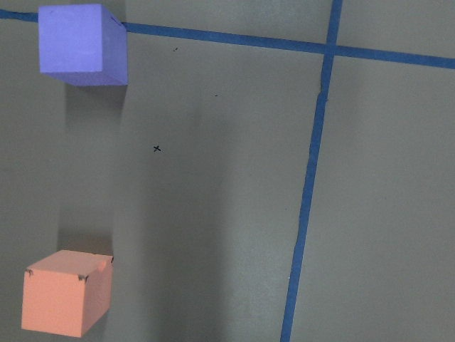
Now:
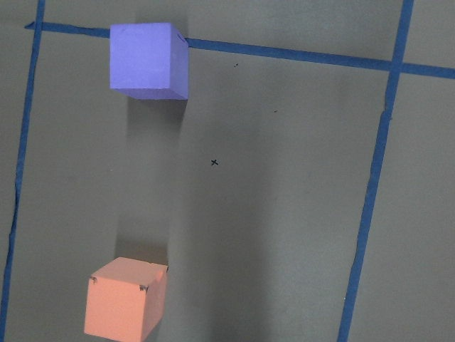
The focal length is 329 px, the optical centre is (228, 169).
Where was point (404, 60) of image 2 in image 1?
[337, 43]
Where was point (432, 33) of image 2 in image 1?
[363, 16]
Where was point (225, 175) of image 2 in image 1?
[168, 161]
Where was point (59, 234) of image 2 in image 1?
out of view
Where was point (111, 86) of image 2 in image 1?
[41, 70]
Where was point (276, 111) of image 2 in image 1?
[216, 95]
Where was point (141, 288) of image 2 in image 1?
[80, 278]
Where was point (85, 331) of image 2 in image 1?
[22, 326]
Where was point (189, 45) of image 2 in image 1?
[127, 30]
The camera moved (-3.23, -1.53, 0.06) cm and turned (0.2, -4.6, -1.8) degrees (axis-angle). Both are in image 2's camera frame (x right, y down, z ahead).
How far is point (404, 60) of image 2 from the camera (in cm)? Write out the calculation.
In image 1: (337, 43)
Lens distortion: small
Without the rotation = (337, 43) rotated by (-0.2, 4.6, 1.8) degrees = (371, 44)
Shift in x = 371 − 404 = -33 px
Pixels from centre = 371 − 228 = 143 px
Depth = (focal length × move right − pixels from centre × move ahead) / shift = (329 × (-3.23) − 143 × 0.06) / (-33) = (-1062.67 − 8.58) / (-33) = -1071.25 / (-33) = 32.5 cm
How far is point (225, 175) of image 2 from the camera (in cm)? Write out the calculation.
In image 1: (168, 161)
Lens distortion: small
Without the rotation = (168, 161) rotated by (-0.2, 4.6, 1.8) degrees = (195, 161)
Shift in x = 195 − 225 = -30 px
Pixels from centre = 195 − 228 = -33 px
Depth = (focal length × move right − pixels from centre × move ahead) / shift = (329 × (-3.23) − (-33) × 0.06) / (-30) = (-1062.67 − (-1.98)) / (-30) = -1060.69 / (-30) = 35.4 cm
